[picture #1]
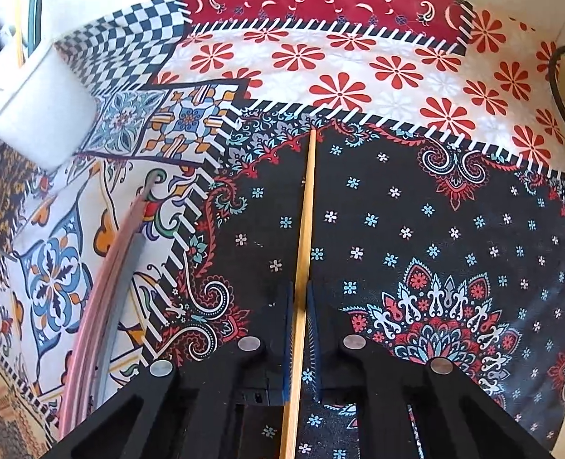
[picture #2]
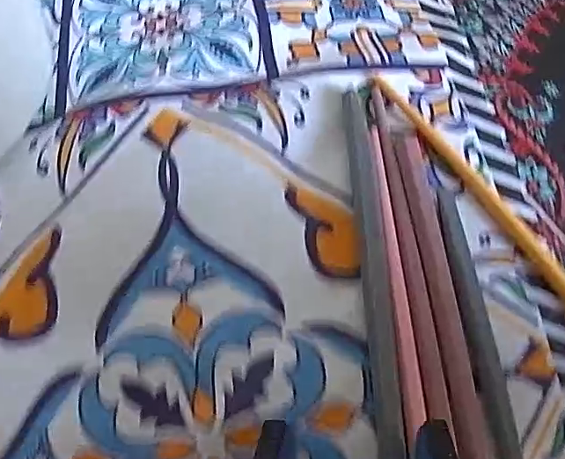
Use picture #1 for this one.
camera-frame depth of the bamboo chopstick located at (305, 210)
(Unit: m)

0.137 meters

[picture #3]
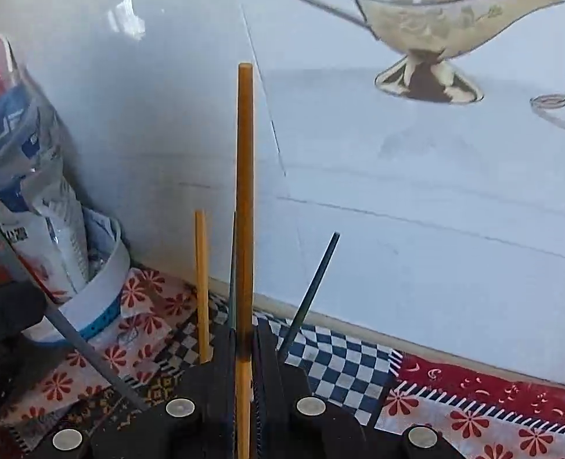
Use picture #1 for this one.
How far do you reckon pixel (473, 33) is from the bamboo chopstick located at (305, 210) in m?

0.198 meters

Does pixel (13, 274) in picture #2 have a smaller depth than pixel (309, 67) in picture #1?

Yes

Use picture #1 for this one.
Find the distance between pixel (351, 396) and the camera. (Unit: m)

0.063 meters

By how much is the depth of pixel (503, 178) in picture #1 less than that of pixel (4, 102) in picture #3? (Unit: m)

0.133 meters

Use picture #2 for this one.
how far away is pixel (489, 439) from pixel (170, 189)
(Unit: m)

0.108 meters

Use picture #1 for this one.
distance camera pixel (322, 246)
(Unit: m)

0.132 meters

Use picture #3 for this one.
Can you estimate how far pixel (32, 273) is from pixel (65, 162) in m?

0.160 meters

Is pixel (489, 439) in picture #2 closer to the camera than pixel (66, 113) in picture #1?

Yes

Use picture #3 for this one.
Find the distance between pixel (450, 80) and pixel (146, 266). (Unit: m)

0.418 meters

